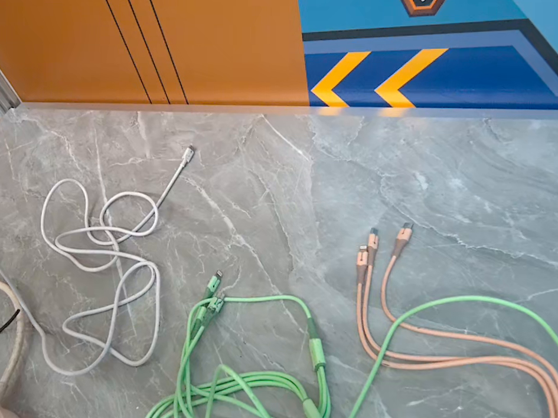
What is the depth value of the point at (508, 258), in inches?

13.9 in.

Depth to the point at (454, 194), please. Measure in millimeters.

408 mm.

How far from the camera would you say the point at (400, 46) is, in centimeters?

48.9 cm.

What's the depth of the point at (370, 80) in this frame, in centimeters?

52.8 cm.

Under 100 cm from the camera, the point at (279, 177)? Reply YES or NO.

YES.

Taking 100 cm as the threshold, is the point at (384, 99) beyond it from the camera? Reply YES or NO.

NO.

